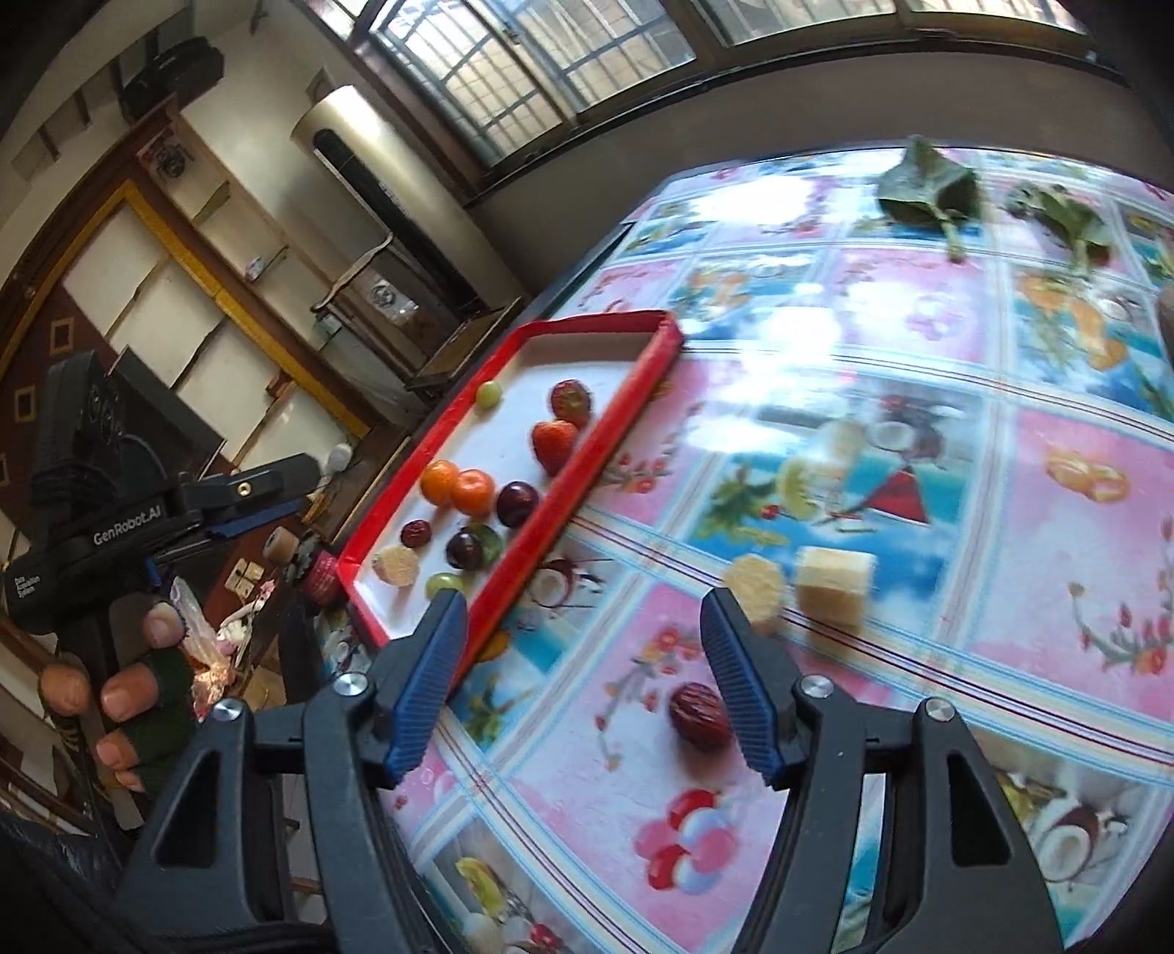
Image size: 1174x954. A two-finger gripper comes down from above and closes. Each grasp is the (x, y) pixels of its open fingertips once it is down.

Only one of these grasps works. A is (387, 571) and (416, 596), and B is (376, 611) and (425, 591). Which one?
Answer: A

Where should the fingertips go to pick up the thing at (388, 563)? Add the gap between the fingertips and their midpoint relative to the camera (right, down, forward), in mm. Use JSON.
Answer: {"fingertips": [[395, 597], [420, 549]], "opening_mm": 42, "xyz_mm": [-129, 67, 315]}

